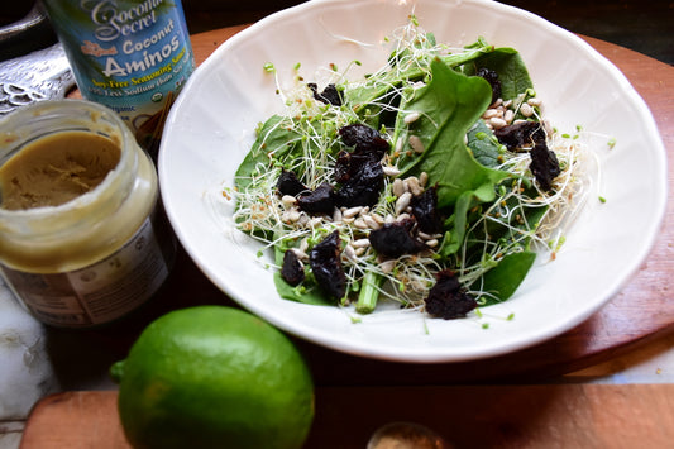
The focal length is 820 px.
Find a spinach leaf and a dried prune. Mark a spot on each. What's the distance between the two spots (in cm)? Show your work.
Spinach leaf: at (449, 135), depth ≈ 35.6 cm
Dried prune: at (329, 266), depth ≈ 34.5 cm
Offset across the image ≈ 7.6 cm
Depth offset = 35.6 - 34.5 = 1.1 cm
Straight-line distance = √(offset across the image² + depth offset²) = √(7.6² + 1.1²) = 7.7 cm
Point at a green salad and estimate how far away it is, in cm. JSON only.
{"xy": [410, 181], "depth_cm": 36.3}
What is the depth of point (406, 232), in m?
0.35
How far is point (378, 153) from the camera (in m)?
0.38
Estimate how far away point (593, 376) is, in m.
0.35
